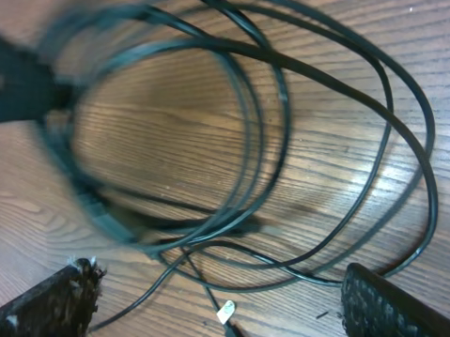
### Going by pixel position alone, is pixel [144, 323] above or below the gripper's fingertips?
below

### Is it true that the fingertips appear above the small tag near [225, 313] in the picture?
yes

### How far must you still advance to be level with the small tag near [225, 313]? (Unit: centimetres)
12.3

